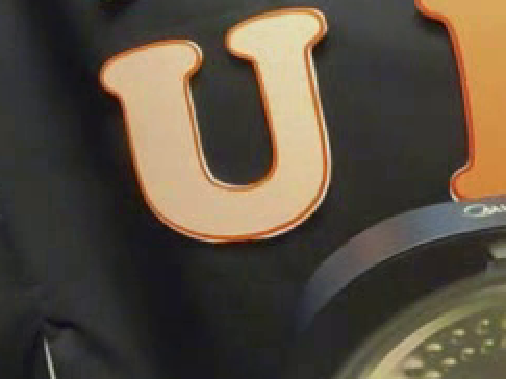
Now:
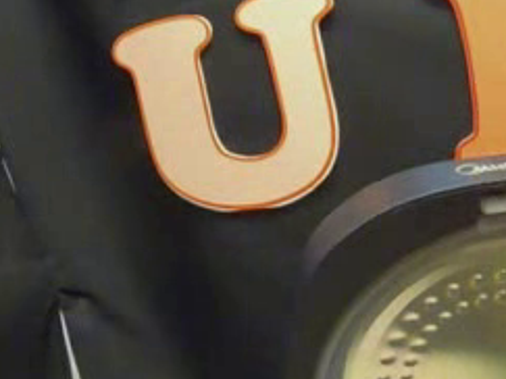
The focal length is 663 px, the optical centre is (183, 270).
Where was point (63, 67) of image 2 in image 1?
[50, 92]
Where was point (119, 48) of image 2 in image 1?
[107, 73]
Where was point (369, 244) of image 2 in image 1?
[375, 289]
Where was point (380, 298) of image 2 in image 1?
[383, 344]
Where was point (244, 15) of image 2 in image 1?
[235, 40]
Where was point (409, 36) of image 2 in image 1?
[403, 63]
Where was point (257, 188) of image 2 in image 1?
[246, 218]
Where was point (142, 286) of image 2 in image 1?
[129, 315]
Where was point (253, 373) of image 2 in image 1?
out of view
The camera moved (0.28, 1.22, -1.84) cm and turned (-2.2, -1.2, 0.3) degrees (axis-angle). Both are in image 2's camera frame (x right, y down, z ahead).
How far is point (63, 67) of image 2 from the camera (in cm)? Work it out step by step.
Match in image 1: (50, 92)
Lens distortion: too large to triangulate
Depth by eye ≈ 97.5 cm
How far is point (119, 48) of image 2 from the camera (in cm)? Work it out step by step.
Match in image 1: (107, 73)
Lens distortion: too large to triangulate
Depth by eye ≈ 91.0 cm
